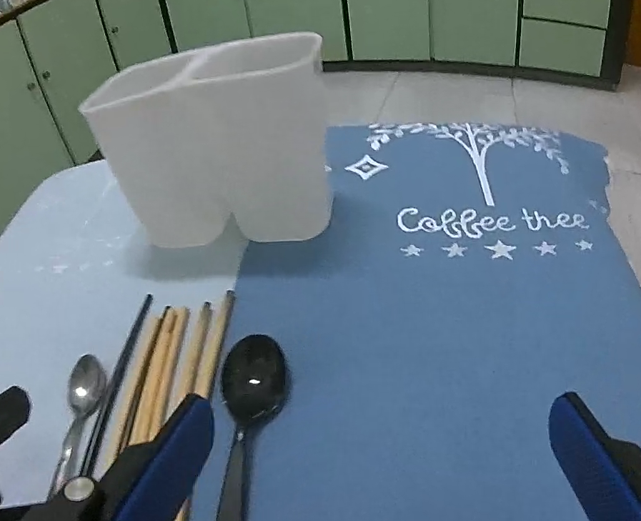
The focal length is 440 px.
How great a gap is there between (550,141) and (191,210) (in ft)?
0.986

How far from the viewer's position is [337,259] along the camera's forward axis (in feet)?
0.901

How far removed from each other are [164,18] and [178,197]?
211.6cm

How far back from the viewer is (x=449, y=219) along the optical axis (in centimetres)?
28.4

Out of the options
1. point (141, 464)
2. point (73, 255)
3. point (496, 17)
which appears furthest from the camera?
point (496, 17)

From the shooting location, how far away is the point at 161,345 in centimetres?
24.2

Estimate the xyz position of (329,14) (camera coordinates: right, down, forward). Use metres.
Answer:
(0.008, -1.069, 1.697)

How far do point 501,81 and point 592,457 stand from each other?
6.132 feet

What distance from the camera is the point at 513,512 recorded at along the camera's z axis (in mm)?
149

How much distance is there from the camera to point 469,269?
25.0 cm

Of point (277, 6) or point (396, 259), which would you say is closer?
point (396, 259)

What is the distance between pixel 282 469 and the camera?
185 mm

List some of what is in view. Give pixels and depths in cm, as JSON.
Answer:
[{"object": "black spoon", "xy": [246, 421], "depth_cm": 19.9}, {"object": "white two-compartment utensil holder", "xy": [217, 149], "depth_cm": 25.0}, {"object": "steel spoon", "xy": [81, 399], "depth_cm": 22.4}, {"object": "dark blue mat", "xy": [453, 349], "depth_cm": 21.4}]

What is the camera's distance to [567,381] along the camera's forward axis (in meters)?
0.187

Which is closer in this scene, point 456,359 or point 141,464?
point 141,464

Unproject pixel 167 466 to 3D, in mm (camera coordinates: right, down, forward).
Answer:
(-34, 43, 82)

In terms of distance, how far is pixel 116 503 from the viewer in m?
0.065

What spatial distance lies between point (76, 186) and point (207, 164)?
0.247 metres
